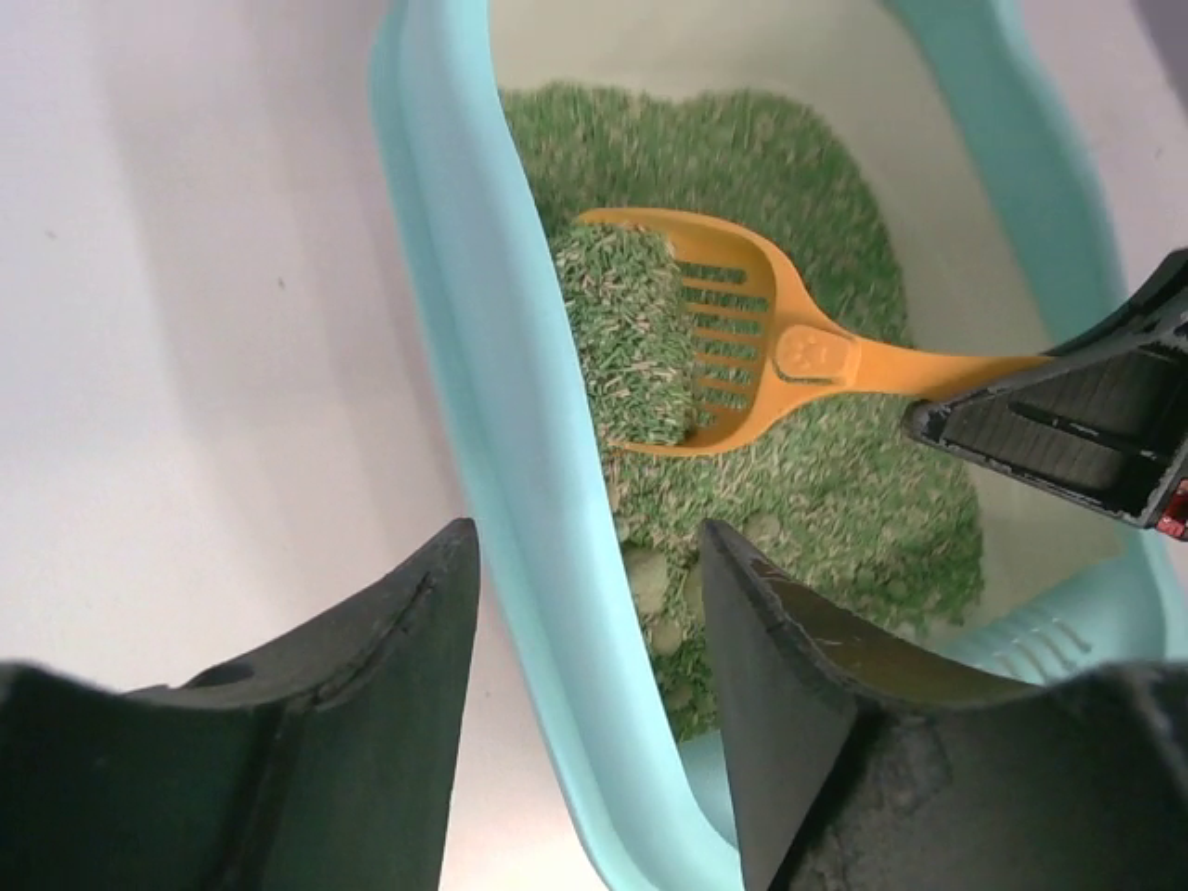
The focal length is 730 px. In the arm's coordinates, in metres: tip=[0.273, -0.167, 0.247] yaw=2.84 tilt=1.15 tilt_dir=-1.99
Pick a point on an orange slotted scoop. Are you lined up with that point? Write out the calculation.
Orange slotted scoop: pixel (773, 353)
Spot straight below the gripper: (503, 586)
Error right in the picture ≈ 0.099 m
Error up in the picture ≈ 0.089 m
Picture right, in the arm's axes = (cos(yaw), sin(yaw)) = (cos(2.84), sin(2.84)) = (-0.955, 0.297)
Picture up, in the arm's axes = (-sin(yaw), cos(yaw)) = (-0.297, -0.955)
Move = error right × picture right + error up × picture up = 0.099 × (-0.955, 0.297) + 0.089 × (-0.297, -0.955) = (-0.121, -0.056) m
Target = tip + move = (0.273, -0.167) + (-0.121, -0.056) = (0.152, -0.223) m
Length of the move = √((-0.121)² + (-0.056)²) = 0.133 m
Lined up (within 0.02 m)? 0.133 ≥ 0.02, so no
